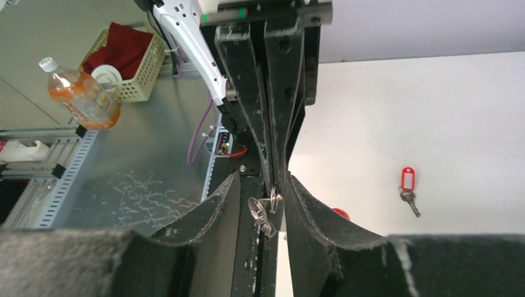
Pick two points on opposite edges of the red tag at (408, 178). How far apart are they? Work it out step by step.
True size ~ 4.4 cm
Endpoints: (408, 167), (408, 190)
Apparent size = 190 - 167 = 23 px
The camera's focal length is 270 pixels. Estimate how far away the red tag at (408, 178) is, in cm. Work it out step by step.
Depth = focal length * true size / apparent size = 270 * 4.4 / 23 = 51.7 cm
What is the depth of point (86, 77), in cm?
61.7
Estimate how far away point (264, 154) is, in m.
0.19
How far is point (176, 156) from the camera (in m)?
0.62
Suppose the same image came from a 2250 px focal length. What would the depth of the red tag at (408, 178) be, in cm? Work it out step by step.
Depth = focal length * true size / apparent size = 2250 * 4.4 / 23 = 430.4 cm
